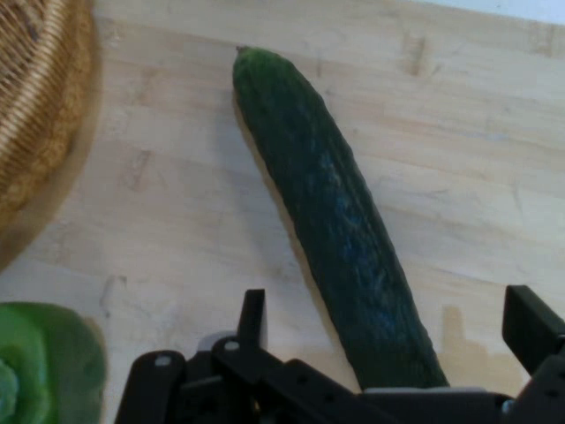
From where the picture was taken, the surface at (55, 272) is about 289 millimetres away.
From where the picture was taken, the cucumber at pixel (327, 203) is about 236 millimetres away.
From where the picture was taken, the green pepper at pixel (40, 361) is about 200 millimetres away.
